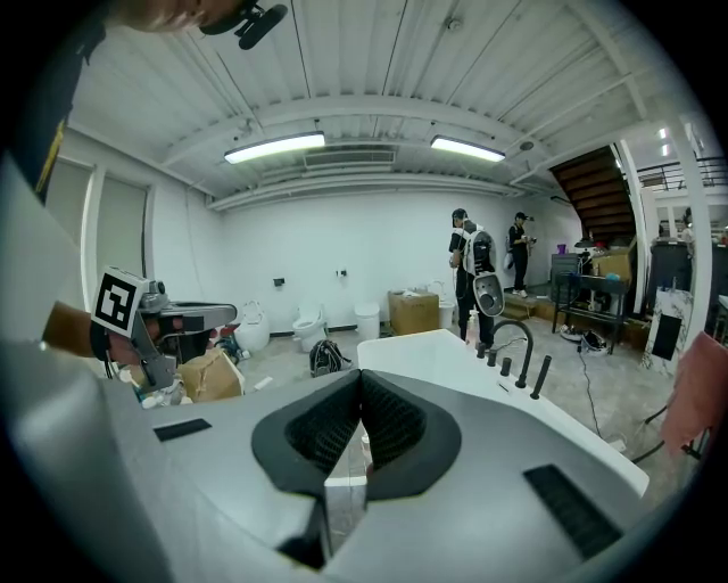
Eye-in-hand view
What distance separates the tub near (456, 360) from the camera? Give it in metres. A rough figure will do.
roughly 1.00 m

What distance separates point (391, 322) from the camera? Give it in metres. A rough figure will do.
roughly 2.98 m

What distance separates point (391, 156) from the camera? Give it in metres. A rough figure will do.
roughly 2.06 m

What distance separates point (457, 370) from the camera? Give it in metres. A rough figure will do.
roughly 0.94 m

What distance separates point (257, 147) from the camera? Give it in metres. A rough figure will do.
roughly 1.36 m

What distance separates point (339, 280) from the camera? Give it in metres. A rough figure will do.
roughly 2.99 m

